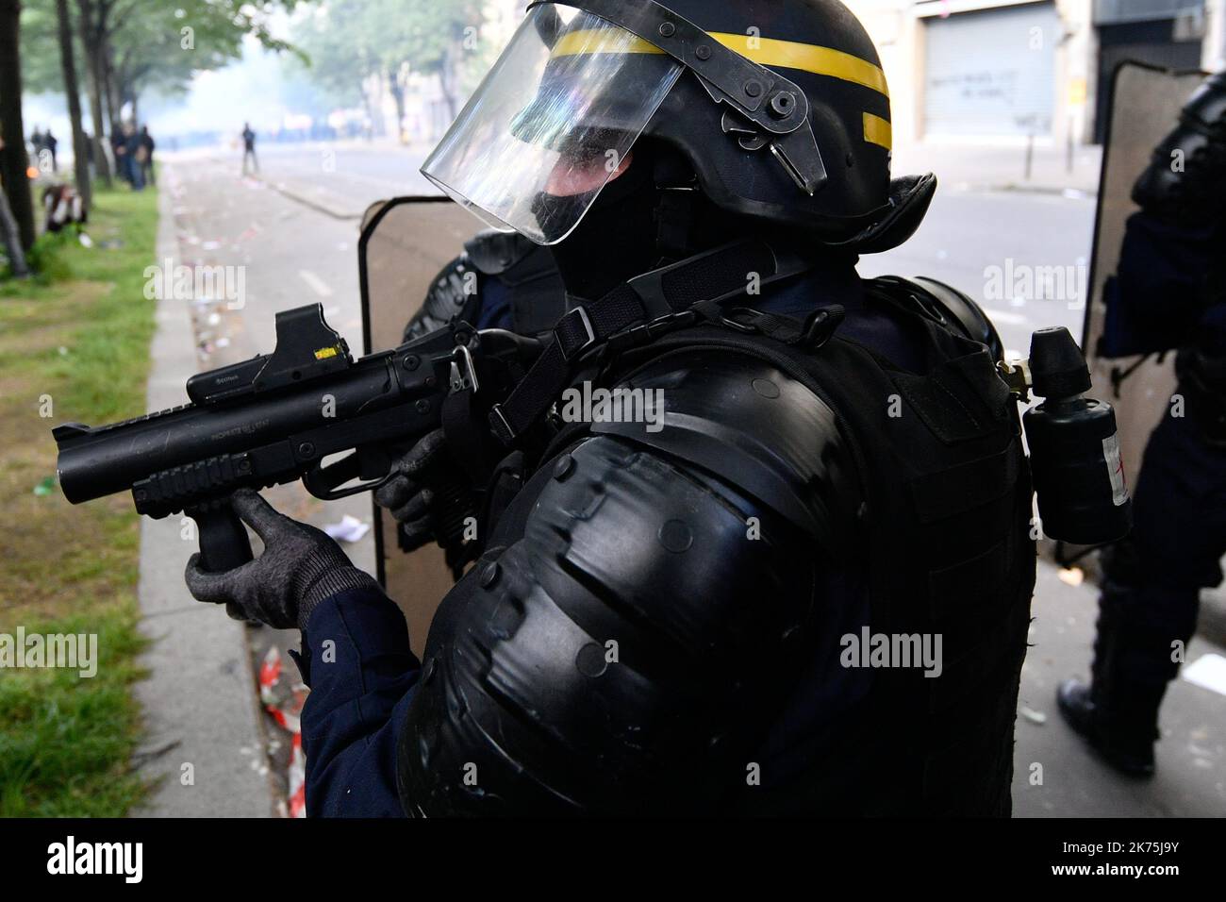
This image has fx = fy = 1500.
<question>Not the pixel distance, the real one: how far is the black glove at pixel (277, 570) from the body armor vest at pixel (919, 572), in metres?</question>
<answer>The Euclidean distance from the black glove at pixel (277, 570) to the body armor vest at pixel (919, 572) measures 0.63m.</answer>
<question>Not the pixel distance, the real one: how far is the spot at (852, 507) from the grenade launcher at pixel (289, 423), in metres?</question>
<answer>The Euclidean distance from the spot at (852, 507) to the grenade launcher at pixel (289, 423) measures 0.67m.</answer>
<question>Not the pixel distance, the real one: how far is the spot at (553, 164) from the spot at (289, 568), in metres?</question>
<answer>The Euclidean distance from the spot at (553, 164) to the spot at (289, 568) measures 0.46m.</answer>
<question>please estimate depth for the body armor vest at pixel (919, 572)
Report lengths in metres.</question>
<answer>The depth at the body armor vest at pixel (919, 572) is 1.18m.</answer>
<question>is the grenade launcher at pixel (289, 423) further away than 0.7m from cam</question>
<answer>yes</answer>
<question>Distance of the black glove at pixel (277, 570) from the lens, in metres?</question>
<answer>The estimated depth of the black glove at pixel (277, 570) from the camera is 1.45m.</answer>
